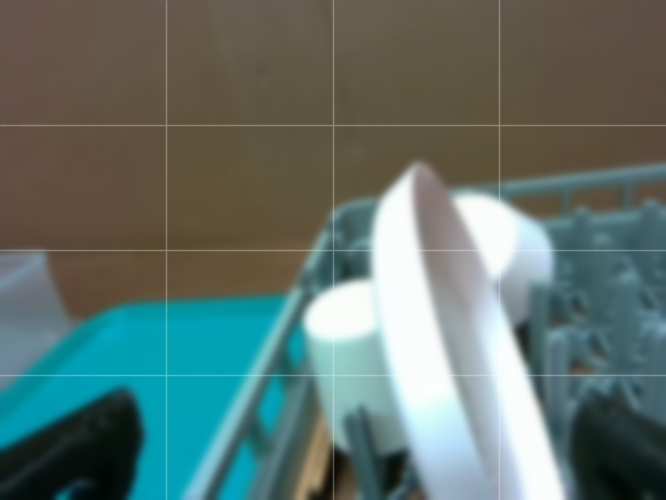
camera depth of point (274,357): 26.4cm
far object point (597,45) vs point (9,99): Point (9,99)
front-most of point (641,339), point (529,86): Point (641,339)
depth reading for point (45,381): 46.9cm
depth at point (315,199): 66.2cm
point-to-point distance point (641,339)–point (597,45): 34.3cm
